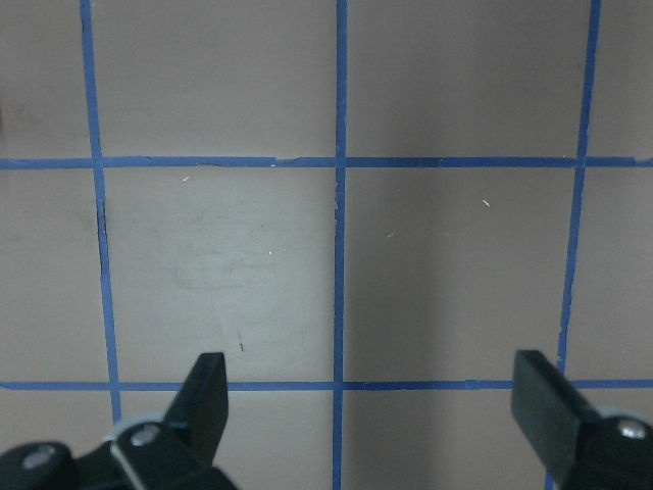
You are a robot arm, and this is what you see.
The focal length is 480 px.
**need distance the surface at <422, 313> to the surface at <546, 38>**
roughly 29.6 cm

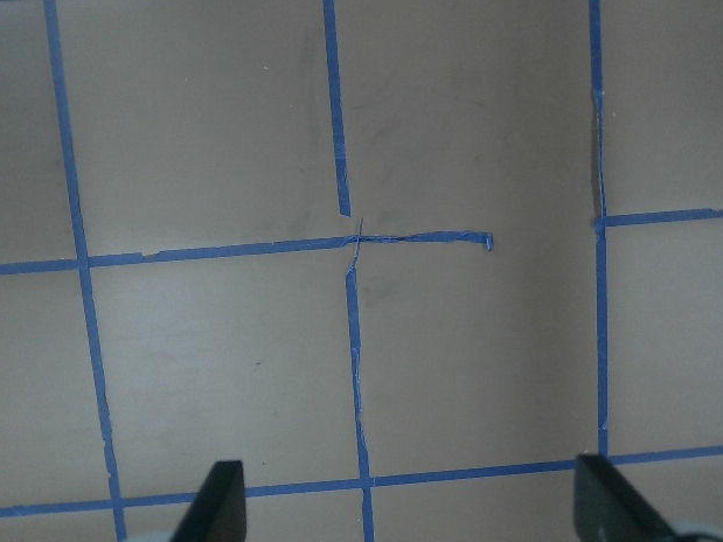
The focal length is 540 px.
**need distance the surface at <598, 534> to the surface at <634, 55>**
roughly 48.1 cm

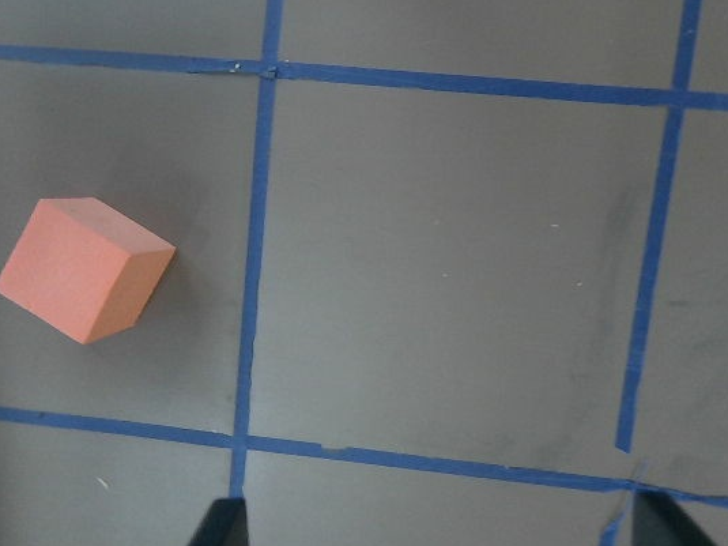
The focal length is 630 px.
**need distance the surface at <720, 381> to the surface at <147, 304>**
roughly 36.4 cm

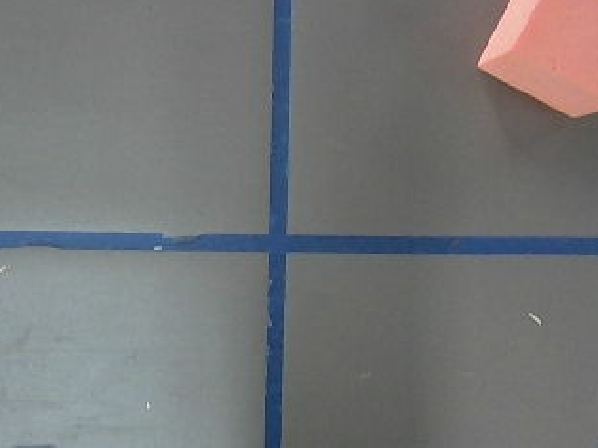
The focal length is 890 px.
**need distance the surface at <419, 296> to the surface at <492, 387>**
roughly 6.8 cm

